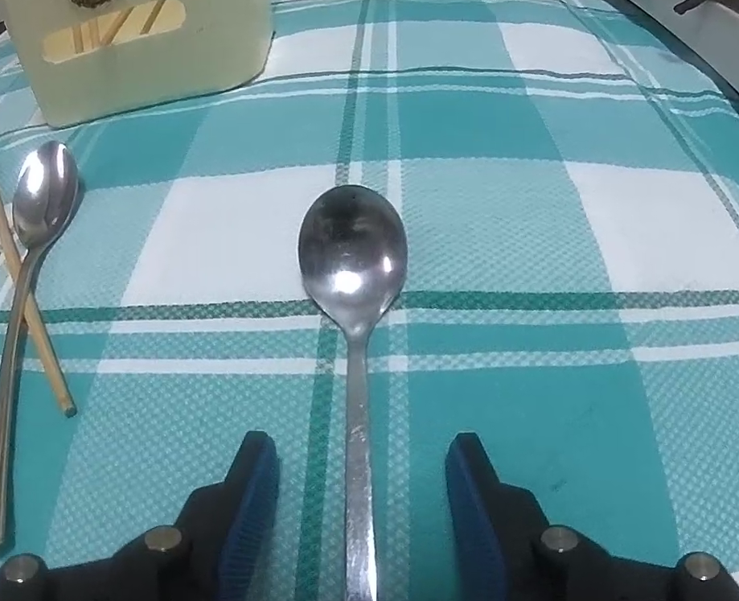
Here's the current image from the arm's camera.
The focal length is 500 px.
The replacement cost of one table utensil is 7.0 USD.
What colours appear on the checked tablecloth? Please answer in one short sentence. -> The tablecloth is teal green and white.
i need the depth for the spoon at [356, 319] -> 14.9 centimetres
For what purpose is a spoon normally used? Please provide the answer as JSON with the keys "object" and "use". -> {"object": "spoon", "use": "eating, stirring or serving food"}
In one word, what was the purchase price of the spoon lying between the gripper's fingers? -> Unknown
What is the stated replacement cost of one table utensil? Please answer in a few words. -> 7.0 USD
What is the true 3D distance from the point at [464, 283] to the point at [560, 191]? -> 6.7 centimetres
